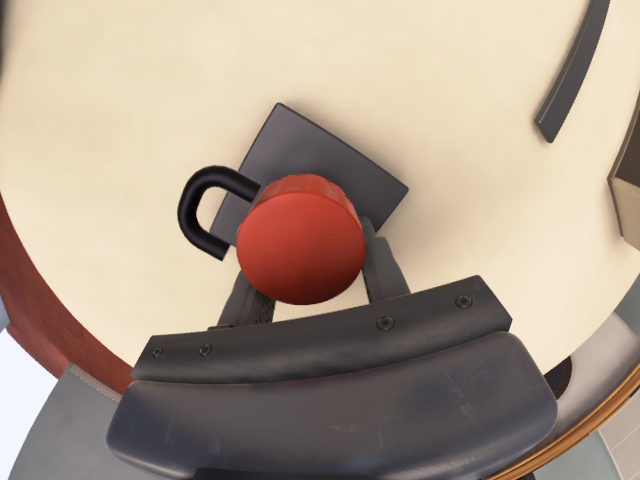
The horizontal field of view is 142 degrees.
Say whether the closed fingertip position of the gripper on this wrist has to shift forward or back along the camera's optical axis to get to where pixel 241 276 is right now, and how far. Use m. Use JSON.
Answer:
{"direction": "back", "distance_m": 0.034}

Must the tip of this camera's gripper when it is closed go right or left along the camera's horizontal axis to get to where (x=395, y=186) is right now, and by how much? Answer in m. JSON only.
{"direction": "right", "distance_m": 0.046}

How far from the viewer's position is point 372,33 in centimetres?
11.7

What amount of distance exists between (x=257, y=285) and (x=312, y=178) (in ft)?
0.169

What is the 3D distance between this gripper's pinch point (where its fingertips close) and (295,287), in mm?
52

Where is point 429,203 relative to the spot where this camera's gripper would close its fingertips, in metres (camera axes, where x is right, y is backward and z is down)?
(0.078, -0.009, -0.027)

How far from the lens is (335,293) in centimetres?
11.0

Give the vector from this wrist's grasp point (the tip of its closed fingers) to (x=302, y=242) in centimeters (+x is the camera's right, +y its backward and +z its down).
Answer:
(-0.4, 5.8, -0.1)

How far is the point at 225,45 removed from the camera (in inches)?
4.62

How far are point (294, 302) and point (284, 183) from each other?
0.168 ft

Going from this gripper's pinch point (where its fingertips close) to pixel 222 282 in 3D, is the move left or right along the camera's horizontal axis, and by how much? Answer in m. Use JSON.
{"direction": "left", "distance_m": 0.074}

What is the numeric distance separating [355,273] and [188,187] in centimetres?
7.3

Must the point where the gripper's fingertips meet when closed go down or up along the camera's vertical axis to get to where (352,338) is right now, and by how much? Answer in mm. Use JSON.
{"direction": "down", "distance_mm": 22}

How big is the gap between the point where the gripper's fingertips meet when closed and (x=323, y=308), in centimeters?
7.2

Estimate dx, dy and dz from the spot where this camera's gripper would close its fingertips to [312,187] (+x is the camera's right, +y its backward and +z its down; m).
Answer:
(0.000, 0.061, -0.021)

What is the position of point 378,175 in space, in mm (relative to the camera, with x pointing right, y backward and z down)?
(33, -139, -36)

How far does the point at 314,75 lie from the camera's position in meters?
0.129

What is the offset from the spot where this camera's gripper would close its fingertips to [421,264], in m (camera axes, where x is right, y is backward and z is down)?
(0.080, -0.031, 0.017)

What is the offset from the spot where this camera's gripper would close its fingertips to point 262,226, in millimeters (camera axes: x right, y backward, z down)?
(-19, 61, -7)

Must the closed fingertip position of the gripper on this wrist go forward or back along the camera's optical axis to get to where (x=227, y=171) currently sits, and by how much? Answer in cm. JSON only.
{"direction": "back", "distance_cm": 7.4}
